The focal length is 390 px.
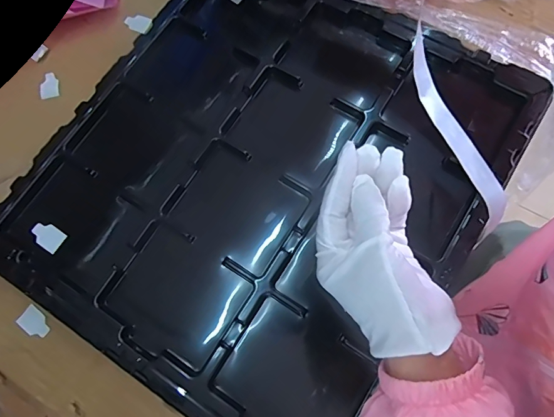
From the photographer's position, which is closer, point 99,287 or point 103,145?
point 99,287

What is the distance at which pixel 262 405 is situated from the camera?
0.276 metres

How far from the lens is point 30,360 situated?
1.013 ft

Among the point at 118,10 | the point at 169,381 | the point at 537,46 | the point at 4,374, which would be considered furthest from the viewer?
the point at 118,10

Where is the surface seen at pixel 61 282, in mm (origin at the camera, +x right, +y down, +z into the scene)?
(-167, 57, 304)

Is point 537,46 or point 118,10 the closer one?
point 537,46

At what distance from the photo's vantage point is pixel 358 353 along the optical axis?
0.283 m

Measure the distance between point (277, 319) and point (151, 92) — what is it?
224 millimetres

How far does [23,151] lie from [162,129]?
138 millimetres

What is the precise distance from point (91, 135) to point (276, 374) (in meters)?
0.248

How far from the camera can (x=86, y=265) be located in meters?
0.308

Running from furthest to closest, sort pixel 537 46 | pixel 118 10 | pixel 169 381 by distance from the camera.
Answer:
pixel 118 10, pixel 537 46, pixel 169 381

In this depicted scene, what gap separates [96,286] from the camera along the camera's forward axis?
30.1 cm

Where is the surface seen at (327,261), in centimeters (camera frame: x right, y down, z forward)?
(3.4, 3.6, 26.5)

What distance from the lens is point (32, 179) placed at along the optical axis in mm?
326

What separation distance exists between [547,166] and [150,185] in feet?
1.558

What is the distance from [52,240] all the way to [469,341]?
329 millimetres

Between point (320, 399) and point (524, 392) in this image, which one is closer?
point (320, 399)

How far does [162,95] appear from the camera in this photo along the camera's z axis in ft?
1.140

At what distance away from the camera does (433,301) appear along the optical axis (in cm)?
24.3

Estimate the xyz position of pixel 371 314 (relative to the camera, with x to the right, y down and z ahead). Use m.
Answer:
(0.057, 0.064, 0.238)

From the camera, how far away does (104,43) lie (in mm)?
395
